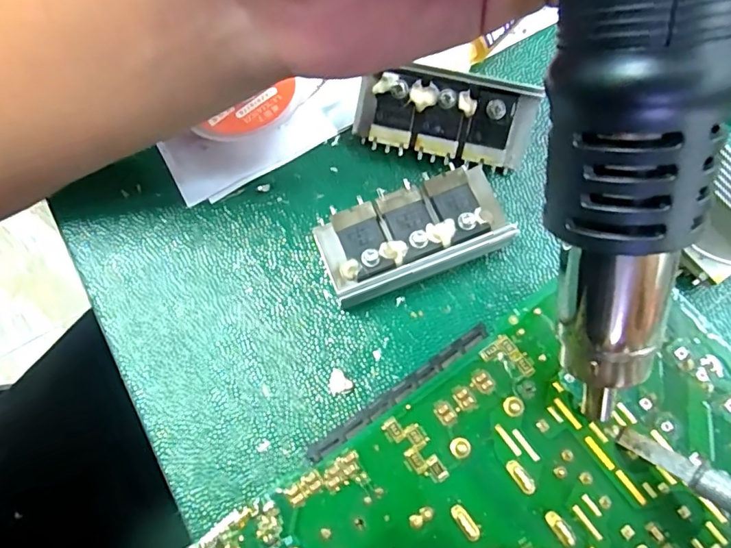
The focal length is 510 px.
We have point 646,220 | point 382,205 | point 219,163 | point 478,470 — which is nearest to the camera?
point 646,220

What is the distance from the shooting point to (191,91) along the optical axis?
0.146 m

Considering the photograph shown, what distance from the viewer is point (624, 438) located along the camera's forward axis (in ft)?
0.468

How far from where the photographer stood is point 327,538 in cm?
13.6

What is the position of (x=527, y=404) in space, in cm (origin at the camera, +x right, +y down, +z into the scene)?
(4.7, 3.8, 14.8)

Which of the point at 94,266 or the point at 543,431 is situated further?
the point at 94,266

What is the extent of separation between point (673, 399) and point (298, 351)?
0.123 m

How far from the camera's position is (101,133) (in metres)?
0.155

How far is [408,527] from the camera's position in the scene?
0.449 feet

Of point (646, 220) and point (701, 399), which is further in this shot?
point (701, 399)

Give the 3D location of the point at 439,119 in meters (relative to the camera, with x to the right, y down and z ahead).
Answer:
(0.029, -0.060, 0.197)

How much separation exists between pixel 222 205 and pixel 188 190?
15 mm

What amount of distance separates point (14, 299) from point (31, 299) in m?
0.037

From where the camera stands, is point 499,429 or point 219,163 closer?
point 499,429

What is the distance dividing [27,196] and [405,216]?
0.142m

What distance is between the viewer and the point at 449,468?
0.142 meters

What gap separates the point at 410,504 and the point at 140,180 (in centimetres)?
16.3

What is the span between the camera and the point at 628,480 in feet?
0.459

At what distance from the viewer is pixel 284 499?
13.9 cm

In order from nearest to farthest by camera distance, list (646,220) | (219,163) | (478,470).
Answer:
(646,220) → (478,470) → (219,163)

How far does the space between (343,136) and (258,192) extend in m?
0.043

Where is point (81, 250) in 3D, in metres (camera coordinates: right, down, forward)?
(-0.112, -0.009, 0.200)

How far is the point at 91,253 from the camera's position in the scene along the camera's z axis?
20.0 centimetres
